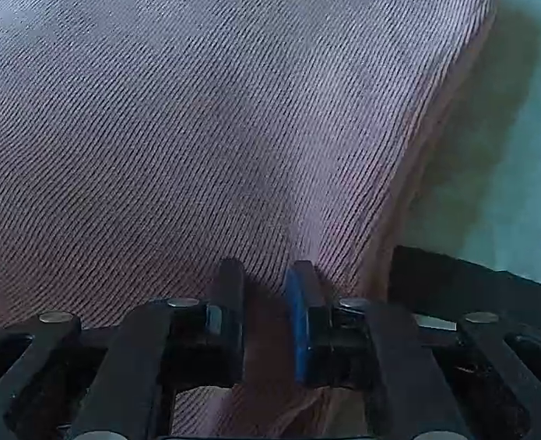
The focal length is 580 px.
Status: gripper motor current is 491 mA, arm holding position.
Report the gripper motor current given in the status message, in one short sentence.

The gripper motor current is 491 mA.

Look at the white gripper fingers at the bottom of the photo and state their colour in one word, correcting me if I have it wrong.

Black

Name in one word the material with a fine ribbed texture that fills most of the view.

Fabric

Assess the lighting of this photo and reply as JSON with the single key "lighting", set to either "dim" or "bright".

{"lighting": "dim"}

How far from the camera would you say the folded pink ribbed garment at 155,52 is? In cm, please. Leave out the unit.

18.7

